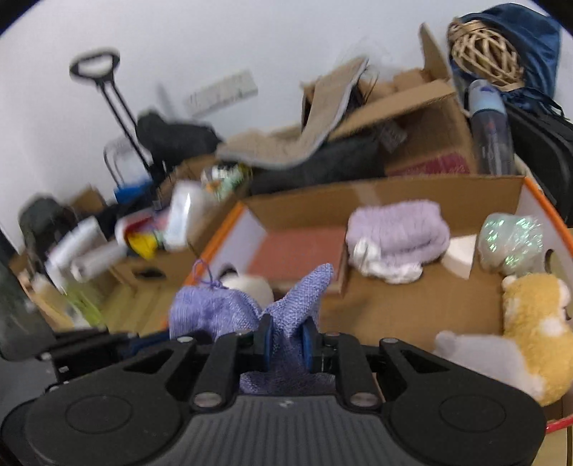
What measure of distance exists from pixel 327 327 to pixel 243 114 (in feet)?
2.47

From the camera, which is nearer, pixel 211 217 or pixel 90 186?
pixel 211 217

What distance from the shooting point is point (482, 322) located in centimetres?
17.2

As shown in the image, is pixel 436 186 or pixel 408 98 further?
pixel 408 98

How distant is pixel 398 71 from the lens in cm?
50.7

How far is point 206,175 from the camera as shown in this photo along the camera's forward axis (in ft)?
1.75

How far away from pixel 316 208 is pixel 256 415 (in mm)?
254

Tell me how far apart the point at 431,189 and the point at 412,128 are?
18.4 centimetres

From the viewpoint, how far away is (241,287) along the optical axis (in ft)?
0.73

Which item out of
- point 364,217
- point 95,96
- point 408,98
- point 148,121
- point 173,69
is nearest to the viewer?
point 364,217

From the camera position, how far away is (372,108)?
32.9cm

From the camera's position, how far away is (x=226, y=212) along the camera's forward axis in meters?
0.35

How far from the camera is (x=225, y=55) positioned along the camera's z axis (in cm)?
61.3

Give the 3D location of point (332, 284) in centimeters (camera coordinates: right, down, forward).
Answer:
(4.1, 2.3, 23.7)

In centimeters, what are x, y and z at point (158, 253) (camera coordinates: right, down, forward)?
(-16.4, -0.8, 31.3)

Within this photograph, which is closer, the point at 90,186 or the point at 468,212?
the point at 468,212

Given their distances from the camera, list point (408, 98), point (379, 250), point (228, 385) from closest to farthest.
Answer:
point (228, 385) < point (379, 250) < point (408, 98)

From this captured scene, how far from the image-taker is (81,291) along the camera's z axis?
0.36m

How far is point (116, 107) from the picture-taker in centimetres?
75.6

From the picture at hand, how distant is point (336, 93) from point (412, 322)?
14.82 inches

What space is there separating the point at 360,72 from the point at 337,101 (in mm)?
108

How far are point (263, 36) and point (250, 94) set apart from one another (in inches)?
7.71

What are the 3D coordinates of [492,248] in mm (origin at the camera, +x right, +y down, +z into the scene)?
(173, -9, 176)
